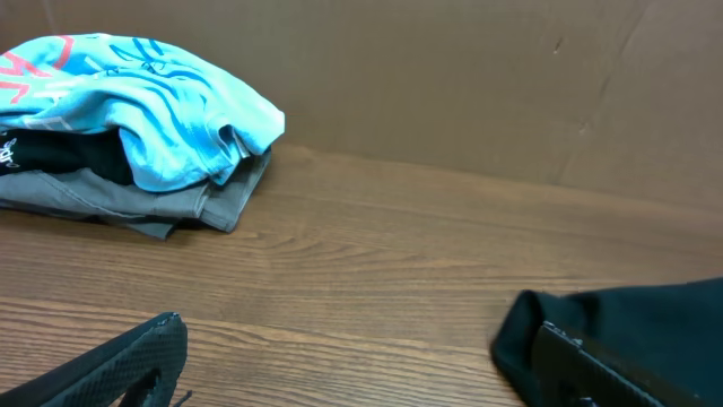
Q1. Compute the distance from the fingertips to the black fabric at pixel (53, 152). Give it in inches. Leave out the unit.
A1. 15.0

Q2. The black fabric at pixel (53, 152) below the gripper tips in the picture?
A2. no

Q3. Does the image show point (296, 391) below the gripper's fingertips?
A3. yes

